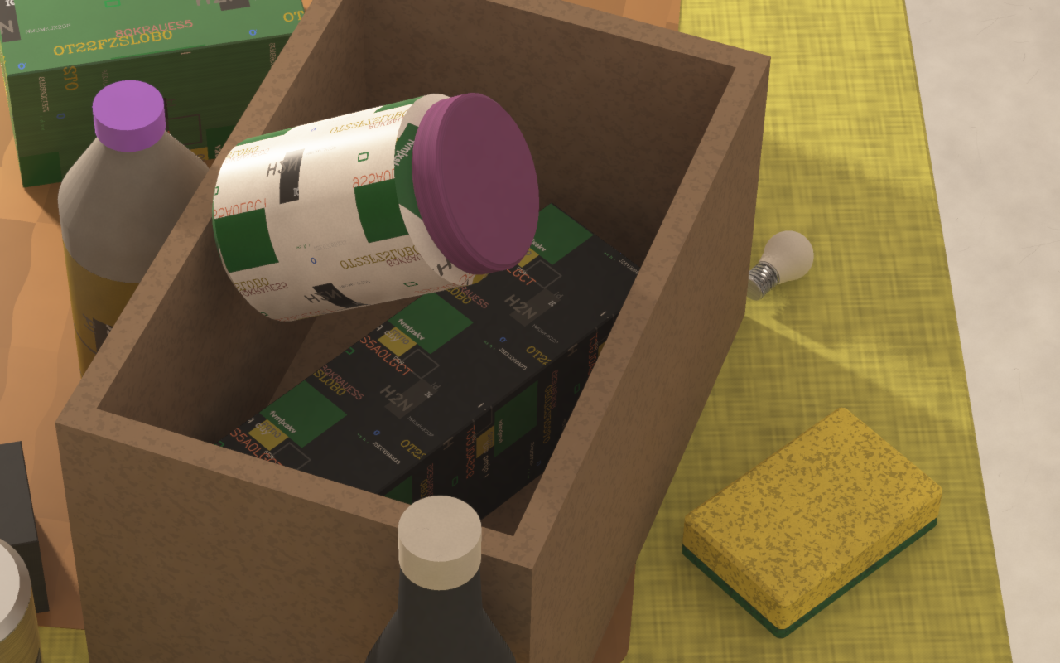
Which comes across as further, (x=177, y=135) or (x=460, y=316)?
(x=177, y=135)

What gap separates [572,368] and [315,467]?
13.2 centimetres

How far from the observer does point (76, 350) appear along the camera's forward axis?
60.17 inches

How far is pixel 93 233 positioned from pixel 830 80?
0.44m

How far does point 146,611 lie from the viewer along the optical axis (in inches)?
53.34

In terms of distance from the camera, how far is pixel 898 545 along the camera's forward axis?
4.770 ft

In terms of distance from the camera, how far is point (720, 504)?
1.44 metres

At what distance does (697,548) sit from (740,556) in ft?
0.08

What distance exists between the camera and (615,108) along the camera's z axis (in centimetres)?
146.3

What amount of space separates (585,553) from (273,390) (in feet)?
0.77

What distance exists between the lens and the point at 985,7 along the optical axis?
2702mm

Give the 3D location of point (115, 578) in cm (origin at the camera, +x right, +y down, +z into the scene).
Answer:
(-17.1, 10.2, 134.5)

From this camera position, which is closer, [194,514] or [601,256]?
[194,514]

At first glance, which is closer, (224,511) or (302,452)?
(224,511)

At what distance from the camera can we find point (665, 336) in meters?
1.37

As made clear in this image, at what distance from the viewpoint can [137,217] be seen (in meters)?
1.39

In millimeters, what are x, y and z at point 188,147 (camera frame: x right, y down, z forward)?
(-168, -91, 1601)
